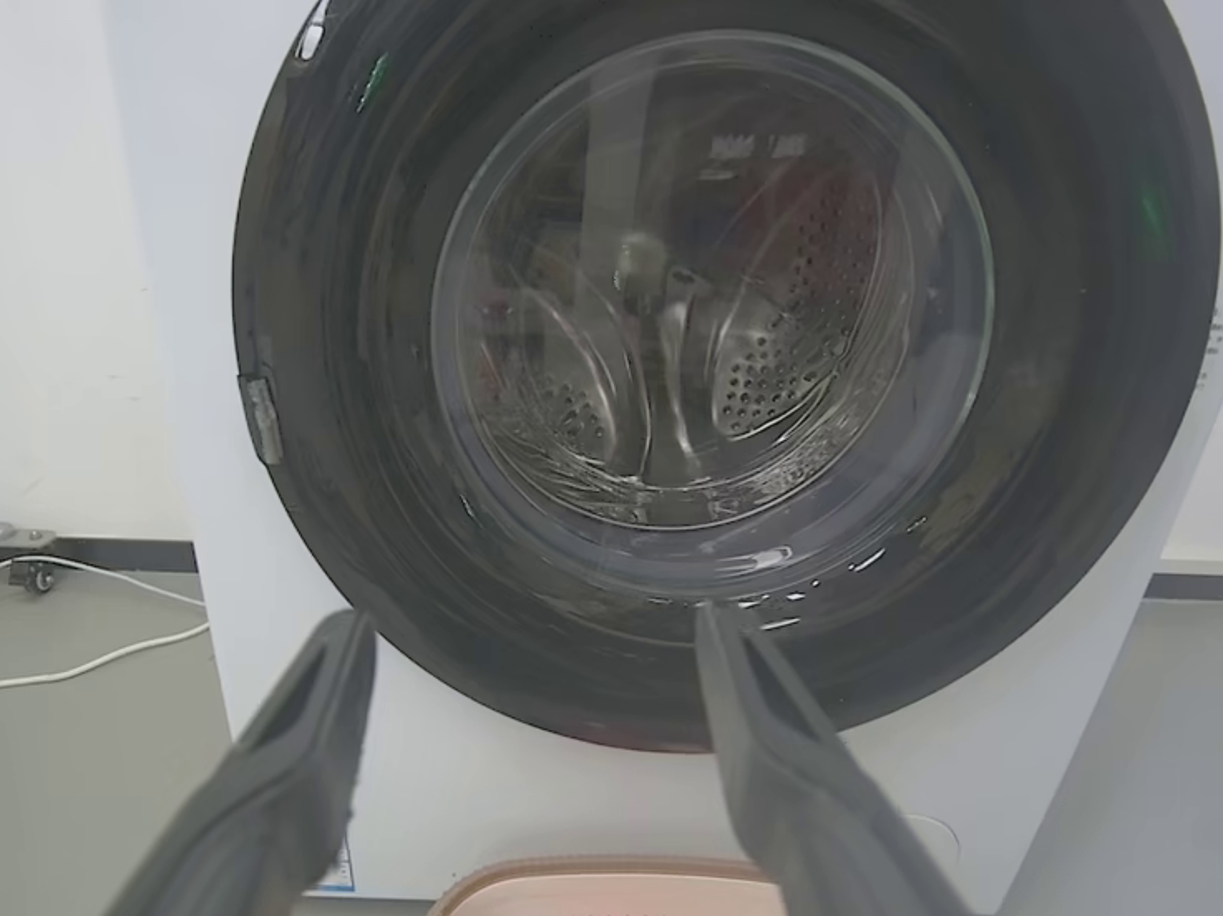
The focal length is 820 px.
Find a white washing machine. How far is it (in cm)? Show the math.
Pixel: (686, 304)
Edge pixels: (180, 456), (1197, 456)
Size in the image = 1197 − 180 = 1017 px
Actual size ≈ 59.8 cm
Depth = focal length × actual size ÷ size in the image = 820 × 59.8 ÷ 1017 = 48.2 cm
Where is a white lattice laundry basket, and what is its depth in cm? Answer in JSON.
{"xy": [516, 910], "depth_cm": 55.9}
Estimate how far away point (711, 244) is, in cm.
45.5
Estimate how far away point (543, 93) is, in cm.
39.0
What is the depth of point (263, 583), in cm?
52.2
